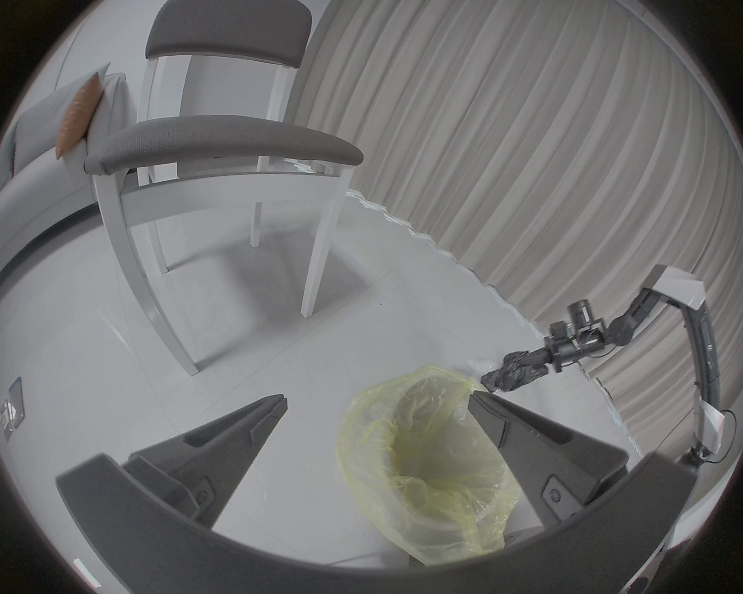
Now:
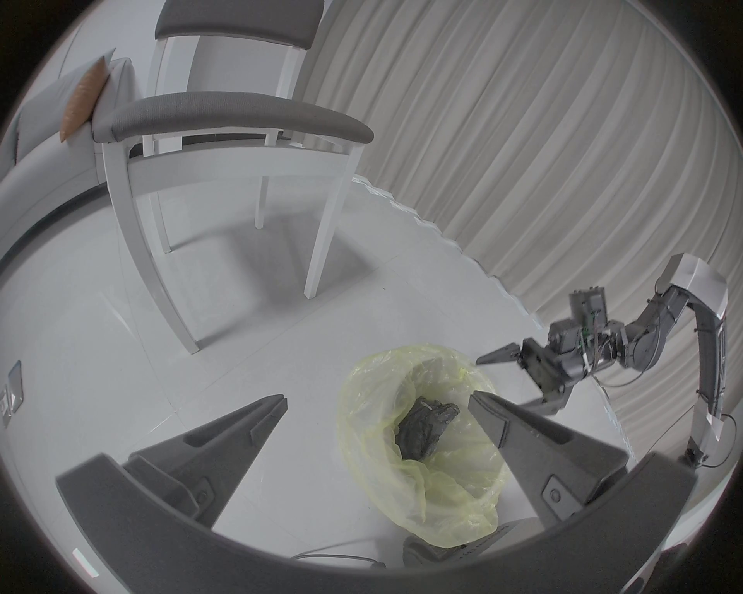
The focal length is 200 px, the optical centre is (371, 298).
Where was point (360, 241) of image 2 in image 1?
[355, 257]
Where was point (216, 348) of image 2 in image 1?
[215, 369]
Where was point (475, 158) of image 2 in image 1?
[466, 169]
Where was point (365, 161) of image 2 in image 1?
[359, 176]
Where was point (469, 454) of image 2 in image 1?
[470, 468]
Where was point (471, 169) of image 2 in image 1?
[463, 180]
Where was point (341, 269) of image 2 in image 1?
[337, 286]
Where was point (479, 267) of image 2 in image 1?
[475, 276]
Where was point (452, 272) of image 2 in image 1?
[448, 283]
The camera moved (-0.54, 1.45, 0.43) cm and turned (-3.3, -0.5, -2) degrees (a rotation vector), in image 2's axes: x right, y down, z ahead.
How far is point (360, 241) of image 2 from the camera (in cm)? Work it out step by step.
Match in image 1: (355, 257)
Lens distortion: small
Without the rotation = (355, 257) rotated by (3.3, 0.5, 2) degrees = (358, 244)
Parallax in y = 244 − 241 = 3 px, too small to triangulate
Depth by eye ≈ 85.7 cm
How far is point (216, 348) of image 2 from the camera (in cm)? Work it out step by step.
Match in image 1: (215, 369)
Lens distortion: too large to triangulate
Depth by eye ≈ 37.4 cm
